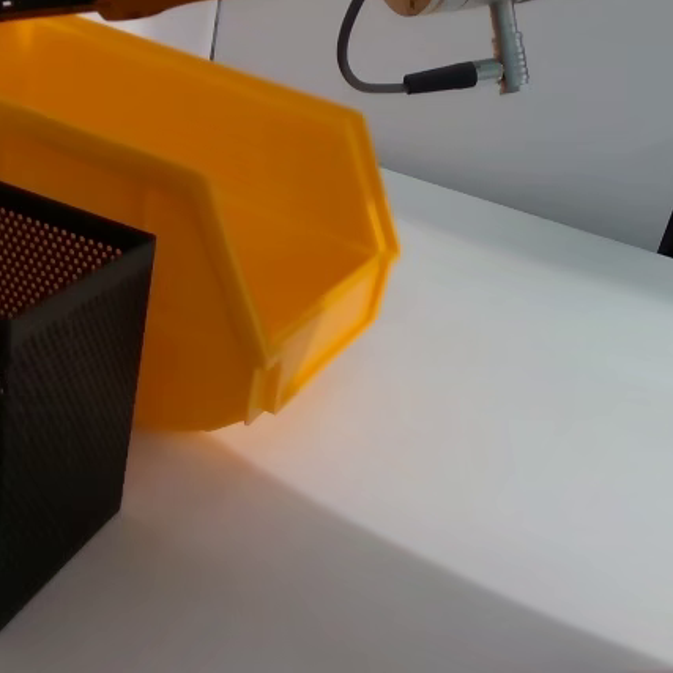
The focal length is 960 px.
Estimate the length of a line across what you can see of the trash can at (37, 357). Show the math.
True size ~ 12.5 cm
Endpoints: (37, 197), (37, 591)
Size in pixels = 591 - 197 = 394 px
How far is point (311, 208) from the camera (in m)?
0.467
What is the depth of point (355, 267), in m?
0.462
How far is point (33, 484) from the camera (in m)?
0.281
